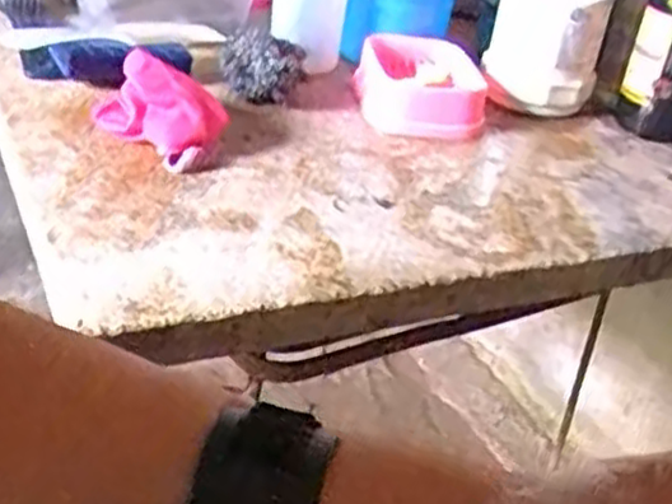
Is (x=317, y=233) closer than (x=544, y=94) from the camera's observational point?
Yes

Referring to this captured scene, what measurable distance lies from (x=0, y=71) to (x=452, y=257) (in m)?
0.405

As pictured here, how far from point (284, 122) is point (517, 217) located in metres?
0.201

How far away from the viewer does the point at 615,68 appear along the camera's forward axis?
812mm

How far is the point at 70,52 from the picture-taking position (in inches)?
26.70

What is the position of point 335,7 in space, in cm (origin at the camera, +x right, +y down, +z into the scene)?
(-0.1, -22.8, 81.8)

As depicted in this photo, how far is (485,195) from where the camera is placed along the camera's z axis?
2.078 feet

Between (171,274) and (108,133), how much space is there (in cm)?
18.8

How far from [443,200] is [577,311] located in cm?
47.7

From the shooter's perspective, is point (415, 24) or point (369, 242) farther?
point (415, 24)

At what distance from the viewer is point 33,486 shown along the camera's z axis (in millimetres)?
258

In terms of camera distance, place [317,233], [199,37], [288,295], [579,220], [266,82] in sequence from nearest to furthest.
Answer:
[288,295]
[317,233]
[579,220]
[266,82]
[199,37]

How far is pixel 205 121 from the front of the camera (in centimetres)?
61.4

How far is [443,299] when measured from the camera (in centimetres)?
52.1

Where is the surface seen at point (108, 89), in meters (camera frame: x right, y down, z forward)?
(-0.174, -0.124, 0.665)

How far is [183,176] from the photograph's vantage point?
0.583 metres

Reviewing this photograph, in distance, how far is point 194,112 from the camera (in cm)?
60.7

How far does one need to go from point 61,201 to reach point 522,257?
11.26 inches

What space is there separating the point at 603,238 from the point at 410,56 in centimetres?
29.4

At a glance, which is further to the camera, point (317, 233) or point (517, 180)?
point (517, 180)

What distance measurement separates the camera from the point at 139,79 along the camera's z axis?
0.628 meters

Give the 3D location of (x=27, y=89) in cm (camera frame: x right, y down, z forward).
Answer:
(-24.0, -12.6, 67.2)

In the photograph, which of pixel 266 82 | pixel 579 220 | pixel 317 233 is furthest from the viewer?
pixel 266 82
